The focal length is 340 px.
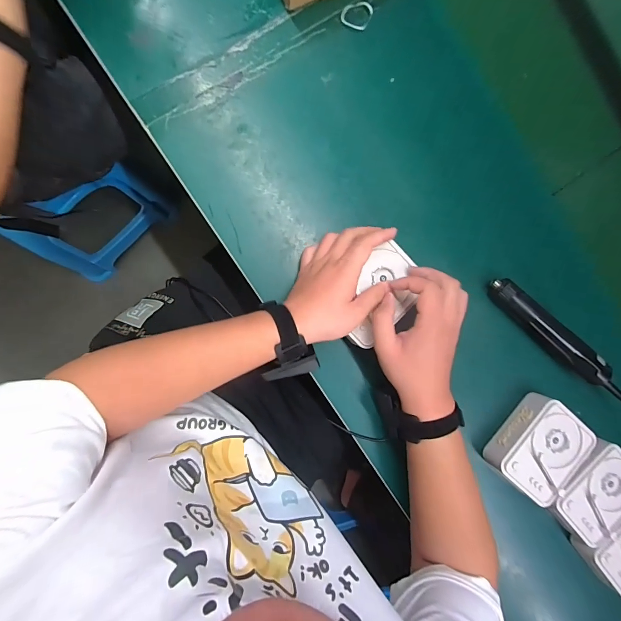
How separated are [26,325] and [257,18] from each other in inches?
49.51

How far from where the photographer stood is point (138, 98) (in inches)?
17.33

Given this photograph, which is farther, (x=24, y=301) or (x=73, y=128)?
(x=24, y=301)

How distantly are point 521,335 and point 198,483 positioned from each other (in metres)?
0.468

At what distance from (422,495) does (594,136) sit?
60.5cm

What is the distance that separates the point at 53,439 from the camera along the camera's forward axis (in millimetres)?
259

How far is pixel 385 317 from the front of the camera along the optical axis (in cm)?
40.2

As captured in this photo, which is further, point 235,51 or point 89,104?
point 89,104

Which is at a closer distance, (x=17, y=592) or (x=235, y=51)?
(x=17, y=592)

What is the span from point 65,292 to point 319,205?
3.783 feet

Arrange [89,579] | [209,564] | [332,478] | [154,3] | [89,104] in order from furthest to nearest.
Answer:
[332,478] > [89,104] > [154,3] > [209,564] > [89,579]

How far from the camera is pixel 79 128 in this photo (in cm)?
54.6

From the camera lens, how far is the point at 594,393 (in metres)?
0.514

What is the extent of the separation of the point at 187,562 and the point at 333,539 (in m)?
0.177

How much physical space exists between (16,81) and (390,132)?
1.385 ft

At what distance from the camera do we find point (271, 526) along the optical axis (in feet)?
1.195

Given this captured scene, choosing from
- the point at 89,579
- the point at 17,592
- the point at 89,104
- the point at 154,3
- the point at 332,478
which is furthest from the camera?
the point at 332,478

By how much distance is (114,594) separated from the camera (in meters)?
0.201

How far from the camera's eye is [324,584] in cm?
32.8

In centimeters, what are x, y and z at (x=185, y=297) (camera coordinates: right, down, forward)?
(-20.3, -2.1, 55.9)

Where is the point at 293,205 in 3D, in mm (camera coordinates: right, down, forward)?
(-24, -143, 465)

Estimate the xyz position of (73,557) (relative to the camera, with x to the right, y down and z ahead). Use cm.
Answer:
(-14.2, 14.7, 20.5)

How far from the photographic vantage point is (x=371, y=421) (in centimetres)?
48.0
